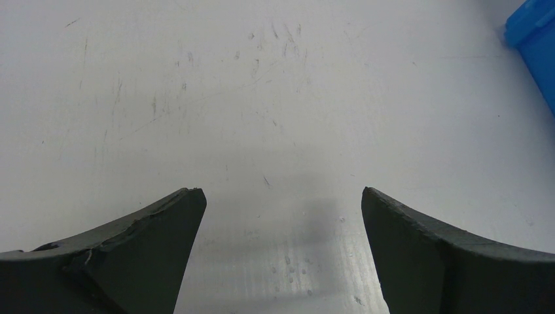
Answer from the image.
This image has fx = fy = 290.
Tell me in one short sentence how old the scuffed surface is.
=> I can't tell the surface's age from a photo.
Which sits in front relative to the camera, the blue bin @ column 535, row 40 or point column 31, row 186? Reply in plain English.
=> Comparing the blue bin @ column 535, row 40 with point column 31, row 186, the nearer to the camera is point column 31, row 186.
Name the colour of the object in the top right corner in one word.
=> Blue
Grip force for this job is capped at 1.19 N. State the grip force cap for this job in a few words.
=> 1.19 N
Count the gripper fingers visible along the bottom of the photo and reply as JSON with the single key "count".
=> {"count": 2}
